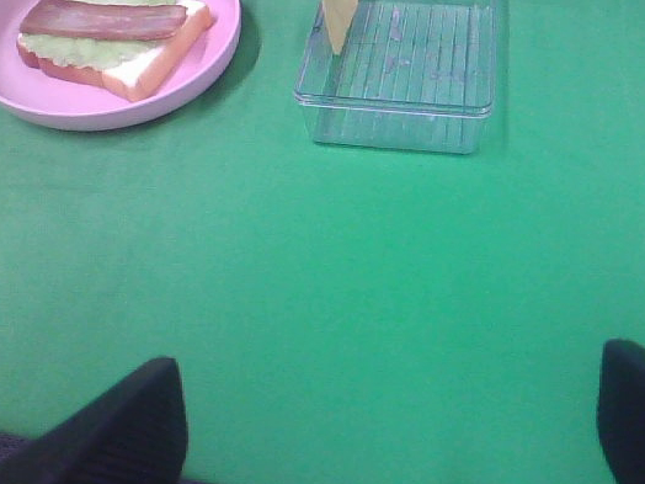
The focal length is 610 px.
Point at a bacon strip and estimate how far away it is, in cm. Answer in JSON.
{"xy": [56, 16], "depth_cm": 48.7}
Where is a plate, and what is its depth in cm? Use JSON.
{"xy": [40, 99], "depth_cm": 46.8}
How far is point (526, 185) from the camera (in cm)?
42.3
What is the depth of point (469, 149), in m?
0.436
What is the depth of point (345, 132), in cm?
43.5
